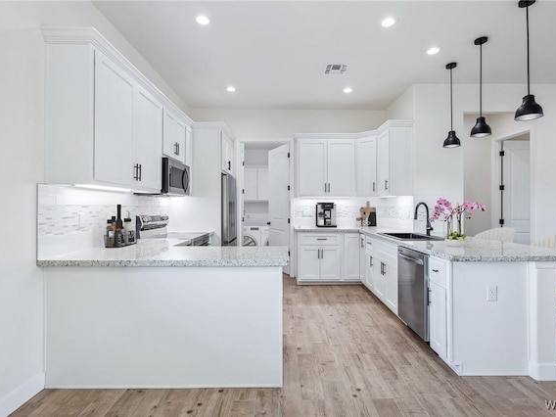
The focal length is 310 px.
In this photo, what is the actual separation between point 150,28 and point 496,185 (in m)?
5.47

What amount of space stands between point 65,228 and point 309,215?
3657mm

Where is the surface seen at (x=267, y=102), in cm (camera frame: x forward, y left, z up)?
(482, 16, 166)

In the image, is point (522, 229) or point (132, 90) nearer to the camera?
point (132, 90)

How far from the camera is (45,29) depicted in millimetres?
1969

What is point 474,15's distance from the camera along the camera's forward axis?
258 centimetres

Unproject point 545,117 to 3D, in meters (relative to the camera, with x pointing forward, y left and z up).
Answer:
(4.04, -3.62, 1.22)

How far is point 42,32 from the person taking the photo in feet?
6.50

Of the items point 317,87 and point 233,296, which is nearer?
point 233,296

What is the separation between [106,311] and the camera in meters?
2.03

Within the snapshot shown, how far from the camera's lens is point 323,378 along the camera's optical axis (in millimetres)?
2136

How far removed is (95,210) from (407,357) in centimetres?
282

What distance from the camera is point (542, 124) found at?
4.04m

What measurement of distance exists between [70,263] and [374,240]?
3252 mm

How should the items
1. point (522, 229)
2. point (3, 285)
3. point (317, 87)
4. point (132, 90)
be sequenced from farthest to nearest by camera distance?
point (522, 229)
point (317, 87)
point (132, 90)
point (3, 285)

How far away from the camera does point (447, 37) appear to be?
9.61ft

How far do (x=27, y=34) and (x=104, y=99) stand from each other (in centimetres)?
50

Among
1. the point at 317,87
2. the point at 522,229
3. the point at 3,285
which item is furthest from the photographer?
the point at 522,229

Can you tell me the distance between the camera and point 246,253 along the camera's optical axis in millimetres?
2209

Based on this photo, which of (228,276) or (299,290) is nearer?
(228,276)

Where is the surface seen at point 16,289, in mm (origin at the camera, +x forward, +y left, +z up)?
(1819, 1509, -466)

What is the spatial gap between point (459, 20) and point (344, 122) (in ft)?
8.53

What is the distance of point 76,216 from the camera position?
2.37m
